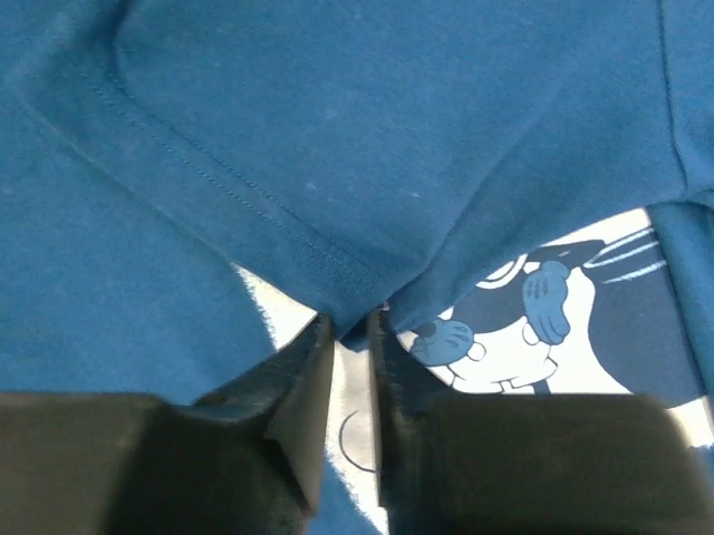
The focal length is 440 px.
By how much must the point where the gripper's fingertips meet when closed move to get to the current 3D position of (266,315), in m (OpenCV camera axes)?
(-0.031, 0.000, 0.009)

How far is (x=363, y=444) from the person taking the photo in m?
0.171

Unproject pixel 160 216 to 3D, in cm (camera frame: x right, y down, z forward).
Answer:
(-7.0, -1.7, 14.9)

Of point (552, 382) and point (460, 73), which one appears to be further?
point (552, 382)

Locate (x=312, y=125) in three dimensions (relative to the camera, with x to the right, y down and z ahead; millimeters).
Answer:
(-17, -44, 139)

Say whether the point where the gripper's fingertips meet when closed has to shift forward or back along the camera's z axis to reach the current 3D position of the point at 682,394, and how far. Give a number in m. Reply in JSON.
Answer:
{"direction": "forward", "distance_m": 0.022}

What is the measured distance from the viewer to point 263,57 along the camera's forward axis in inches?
5.39

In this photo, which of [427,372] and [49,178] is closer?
[427,372]

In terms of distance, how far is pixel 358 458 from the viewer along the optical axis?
173 millimetres

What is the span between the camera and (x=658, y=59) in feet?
0.446

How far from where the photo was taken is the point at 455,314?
16.1cm

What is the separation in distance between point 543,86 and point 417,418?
0.129m

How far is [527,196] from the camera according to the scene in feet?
0.471

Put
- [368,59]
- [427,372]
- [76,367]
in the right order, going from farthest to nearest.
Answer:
[76,367]
[368,59]
[427,372]

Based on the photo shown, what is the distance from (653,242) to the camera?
15.8 cm

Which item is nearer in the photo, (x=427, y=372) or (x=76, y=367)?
(x=427, y=372)

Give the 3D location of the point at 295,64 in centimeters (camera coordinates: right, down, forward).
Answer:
(-2.2, -6.3, 13.6)

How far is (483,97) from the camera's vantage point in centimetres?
13.7

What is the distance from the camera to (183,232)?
151mm

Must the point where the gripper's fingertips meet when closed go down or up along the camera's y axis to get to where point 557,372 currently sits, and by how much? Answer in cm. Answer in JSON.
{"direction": "down", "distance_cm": 2.3}

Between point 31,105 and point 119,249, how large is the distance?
5.2 centimetres

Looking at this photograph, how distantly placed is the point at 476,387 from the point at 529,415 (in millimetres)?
143

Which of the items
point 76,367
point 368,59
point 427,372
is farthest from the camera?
point 76,367

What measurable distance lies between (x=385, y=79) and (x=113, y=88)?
0.087 meters

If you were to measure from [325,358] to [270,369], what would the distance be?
0.026 meters

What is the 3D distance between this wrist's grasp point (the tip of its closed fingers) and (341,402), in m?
0.039

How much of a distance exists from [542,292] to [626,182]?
0.046 m
